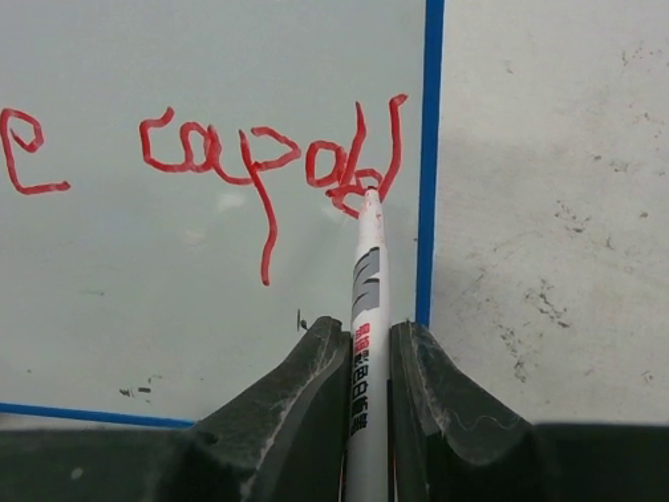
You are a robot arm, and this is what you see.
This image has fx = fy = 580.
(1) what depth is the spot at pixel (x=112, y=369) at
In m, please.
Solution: 0.274
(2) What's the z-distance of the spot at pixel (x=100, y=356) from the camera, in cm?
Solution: 27.2
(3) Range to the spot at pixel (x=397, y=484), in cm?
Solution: 10.3
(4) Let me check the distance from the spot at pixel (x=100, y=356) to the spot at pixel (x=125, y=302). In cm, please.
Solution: 3.5
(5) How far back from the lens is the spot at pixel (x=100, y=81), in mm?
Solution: 217
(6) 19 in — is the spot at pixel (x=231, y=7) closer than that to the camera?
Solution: Yes
